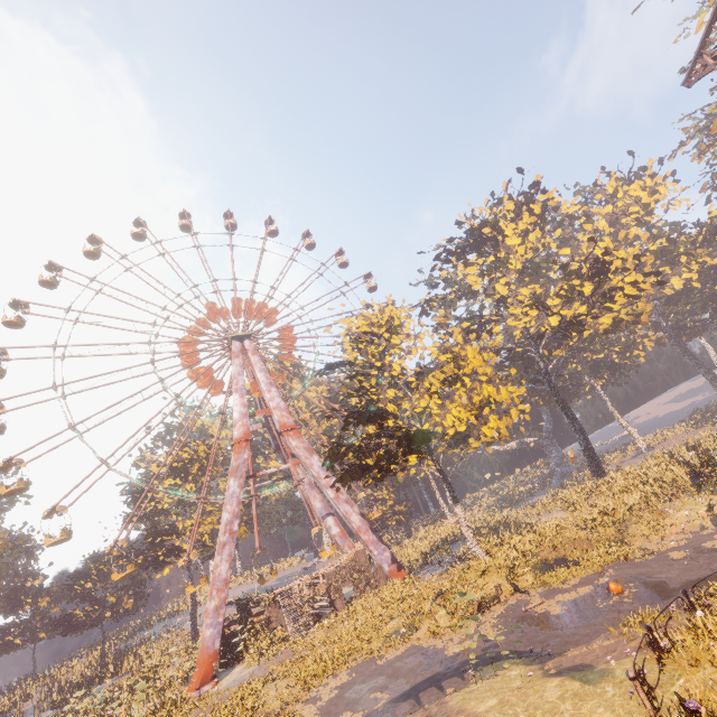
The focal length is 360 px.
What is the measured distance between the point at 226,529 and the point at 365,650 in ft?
45.1

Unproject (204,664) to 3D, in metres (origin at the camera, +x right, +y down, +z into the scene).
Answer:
(-9.79, 19.47, 22.78)

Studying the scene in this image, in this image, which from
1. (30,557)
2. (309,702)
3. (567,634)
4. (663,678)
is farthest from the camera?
(30,557)

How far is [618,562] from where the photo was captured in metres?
17.7

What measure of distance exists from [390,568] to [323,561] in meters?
37.5

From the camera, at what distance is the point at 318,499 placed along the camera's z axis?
122ft

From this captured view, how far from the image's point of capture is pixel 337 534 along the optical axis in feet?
119

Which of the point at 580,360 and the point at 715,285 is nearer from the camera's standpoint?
the point at 715,285

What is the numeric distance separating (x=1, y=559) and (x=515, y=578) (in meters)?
60.2

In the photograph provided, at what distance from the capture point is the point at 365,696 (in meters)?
14.2

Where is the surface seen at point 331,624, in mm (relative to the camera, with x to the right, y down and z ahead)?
(-1903, 18450, 24859)

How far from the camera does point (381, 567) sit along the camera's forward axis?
29359 mm

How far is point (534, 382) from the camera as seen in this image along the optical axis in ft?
129

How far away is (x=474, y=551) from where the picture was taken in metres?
22.9

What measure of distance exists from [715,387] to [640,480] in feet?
102

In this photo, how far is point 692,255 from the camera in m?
40.9

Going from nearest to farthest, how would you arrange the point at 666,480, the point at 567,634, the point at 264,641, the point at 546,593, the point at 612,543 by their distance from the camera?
1. the point at 567,634
2. the point at 546,593
3. the point at 612,543
4. the point at 666,480
5. the point at 264,641

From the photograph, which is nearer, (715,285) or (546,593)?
(546,593)

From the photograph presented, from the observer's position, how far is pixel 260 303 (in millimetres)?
43031

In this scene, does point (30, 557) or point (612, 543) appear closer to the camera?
point (612, 543)

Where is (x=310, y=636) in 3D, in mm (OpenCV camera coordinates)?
(-3152, 18431, 23734)

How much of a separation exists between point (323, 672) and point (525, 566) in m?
12.4

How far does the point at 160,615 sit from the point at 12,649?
18.5 metres
